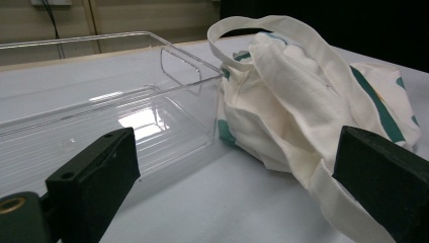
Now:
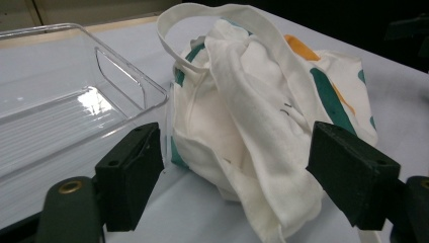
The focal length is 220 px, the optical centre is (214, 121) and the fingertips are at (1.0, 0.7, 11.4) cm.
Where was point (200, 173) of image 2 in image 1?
[246, 142]
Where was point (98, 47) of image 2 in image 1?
[164, 47]
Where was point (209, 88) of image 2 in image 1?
[251, 86]
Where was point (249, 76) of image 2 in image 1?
[290, 58]
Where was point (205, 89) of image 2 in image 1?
[248, 87]
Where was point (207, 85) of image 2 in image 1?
[250, 84]
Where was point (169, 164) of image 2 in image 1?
[216, 142]
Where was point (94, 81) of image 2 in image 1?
[154, 80]
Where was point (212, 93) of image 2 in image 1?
[254, 89]
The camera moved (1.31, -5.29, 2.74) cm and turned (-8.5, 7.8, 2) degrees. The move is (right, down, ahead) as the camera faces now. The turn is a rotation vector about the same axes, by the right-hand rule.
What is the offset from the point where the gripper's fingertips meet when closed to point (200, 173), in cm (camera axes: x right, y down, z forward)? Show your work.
Match in image 1: (246, 142)
Lens distortion: small
With the camera's turn undone = (246, 142) rotated by (8.5, -7.8, -2) degrees = (216, 109)
Parallax in y = 109 - 173 = -64 px
Pixels from centre = 109 - 121 = -12 px
Depth = (focal length * move down - pixels from centre * move ahead) / parallax = (220 * (-5.29) - (-12) * 2.74) / (-64) = (-1163.8 - (-32.88)) / (-64) = -1130.92 / (-64) = 17.7 cm
Right of the camera = (x - centre x) * depth / focal length = (200 - 214) * 17.7 / 220 = -1.1 cm
Down from the camera = (y - centre y) * depth / focal length = (173 - 121) * 17.7 / 220 = 4.2 cm
From the fingertips = (right, down, depth) - fingertips = (-1.1, 4.2, 17.7) - (1.0, 0.7, 11.4) = (-2.1, 3.5, 6.3) cm
If I closed now, would that point be between the fingertips? no
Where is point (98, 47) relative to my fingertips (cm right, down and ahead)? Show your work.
Match in image 1: (164, 47)
Lens distortion: small
With the camera's turn undone = (164, 47) rotated by (8.5, -7.8, -2) degrees = (123, 7)
Parallax in y = 7 - 47 = -40 px
Pixels from centre = 7 - 121 = -114 px
Depth = (focal length * move down - pixels from centre * move ahead) / parallax = (220 * (-5.29) - (-114) * 2.74) / (-40) = (-1163.8 - (-312.36)) / (-40) = -851.44 / (-40) = 21.3 cm
Right of the camera = (x - centre x) * depth / focal length = (98 - 214) * 21.3 / 220 = -11.2 cm
Down from the camera = (y - centre y) * depth / focal length = (47 - 121) * 21.3 / 220 = -7.2 cm
From the fingertips = (right, down, depth) - fingertips = (-11.2, -7.2, 21.3) - (1.0, 0.7, 11.4) = (-12.2, -7.9, 9.9) cm
If I closed now, would that point be between the fingertips? no
